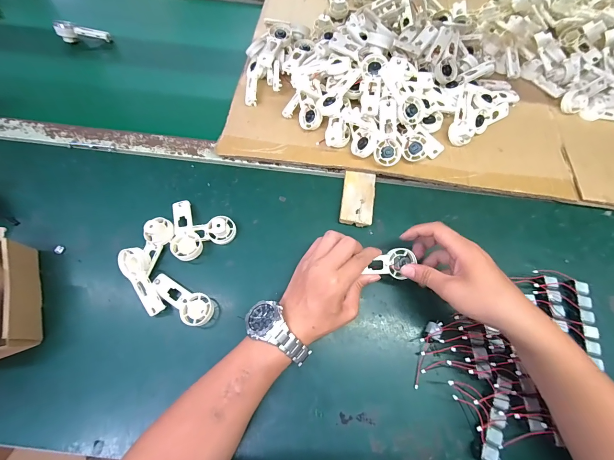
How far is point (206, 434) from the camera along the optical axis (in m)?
0.288

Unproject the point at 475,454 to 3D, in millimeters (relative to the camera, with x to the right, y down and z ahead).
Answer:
(196, 261, 337)

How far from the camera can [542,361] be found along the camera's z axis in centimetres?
28.7

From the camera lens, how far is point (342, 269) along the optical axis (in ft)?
1.072

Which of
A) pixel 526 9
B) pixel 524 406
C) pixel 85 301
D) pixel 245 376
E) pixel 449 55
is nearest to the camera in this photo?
pixel 245 376

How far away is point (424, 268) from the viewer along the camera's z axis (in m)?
0.351

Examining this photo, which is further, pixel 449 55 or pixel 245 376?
pixel 449 55

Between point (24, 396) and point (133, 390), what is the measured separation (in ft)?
0.415

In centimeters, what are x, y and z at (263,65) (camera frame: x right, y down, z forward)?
(-7.4, -28.1, 49.4)

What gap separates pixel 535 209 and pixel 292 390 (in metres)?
0.457

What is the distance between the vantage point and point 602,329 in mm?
393

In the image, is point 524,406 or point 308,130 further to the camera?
point 308,130

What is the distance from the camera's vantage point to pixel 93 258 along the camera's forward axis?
41.8 cm

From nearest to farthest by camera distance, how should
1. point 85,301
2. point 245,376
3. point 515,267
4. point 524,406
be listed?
point 245,376
point 524,406
point 85,301
point 515,267

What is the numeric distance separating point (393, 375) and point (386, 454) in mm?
85

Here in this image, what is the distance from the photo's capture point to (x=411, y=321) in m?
0.393

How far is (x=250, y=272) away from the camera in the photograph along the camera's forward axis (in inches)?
16.42

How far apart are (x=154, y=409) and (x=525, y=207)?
0.598 m

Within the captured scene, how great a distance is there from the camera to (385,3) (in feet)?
1.809

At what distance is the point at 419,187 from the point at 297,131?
221mm

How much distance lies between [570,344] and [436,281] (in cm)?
13.2

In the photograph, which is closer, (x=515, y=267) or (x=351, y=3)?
(x=515, y=267)

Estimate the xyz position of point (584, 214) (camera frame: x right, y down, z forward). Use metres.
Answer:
(0.440, -0.024, 0.459)
